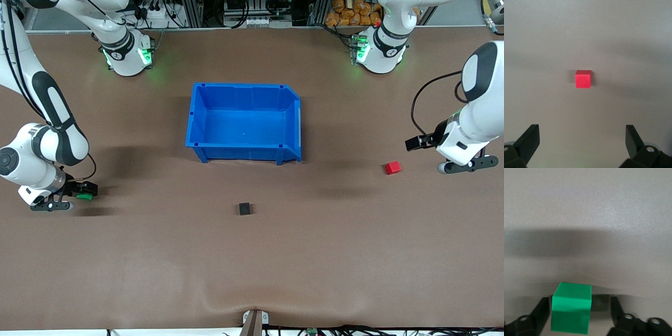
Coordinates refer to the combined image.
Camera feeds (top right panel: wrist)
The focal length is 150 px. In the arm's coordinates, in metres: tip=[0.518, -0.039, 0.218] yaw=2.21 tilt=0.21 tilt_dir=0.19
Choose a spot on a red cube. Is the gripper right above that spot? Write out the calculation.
Red cube: at (583, 79)
Where the gripper would land: (595, 80)
Gap right in the image: about -0.025 m
Gap up in the image: about 0.011 m
Image right, in the arm's axes = (cos(yaw), sin(yaw)) = (cos(2.21), sin(2.21)) = (-0.597, 0.803)
Image up, in the arm's axes = (-sin(yaw), cos(yaw)) = (-0.803, -0.597)
Move = gap right * image right + gap up * image up = -0.025 * (-0.597, 0.803) + 0.011 * (-0.803, -0.597) = (0.006, -0.027) m
Target = tip + move = (0.518, -0.039) + (0.006, -0.027) = (0.524, -0.066) m
Length of the move = sqrt(0.006^2 + (-0.027)^2) = 0.028 m
Lined up (within 0.02 m)? 0.028 >= 0.02, so no
